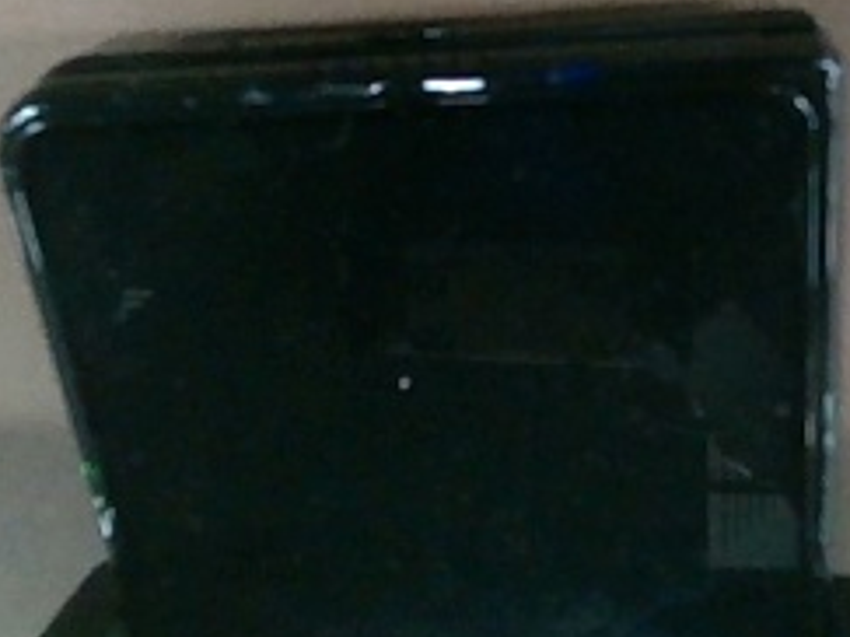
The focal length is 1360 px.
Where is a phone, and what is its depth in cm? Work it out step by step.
Location: (435, 316)
Edge pixels: (92, 486), (827, 486)
Size in the image = 827 - 92 = 735 px
Real size ≈ 7.1 cm
Distance from the camera = focal length · real size / size in the image = 1360 · 7.1 / 735 = 13.1 cm
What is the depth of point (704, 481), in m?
0.128
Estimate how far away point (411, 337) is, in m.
0.123
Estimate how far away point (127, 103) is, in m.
0.115
